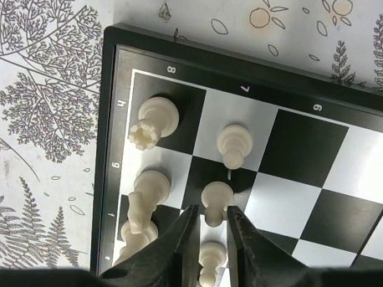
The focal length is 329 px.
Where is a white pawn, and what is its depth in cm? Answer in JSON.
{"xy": [217, 195], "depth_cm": 15.5}
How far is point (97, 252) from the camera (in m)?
0.19
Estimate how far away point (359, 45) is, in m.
0.14
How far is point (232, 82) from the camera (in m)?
0.14
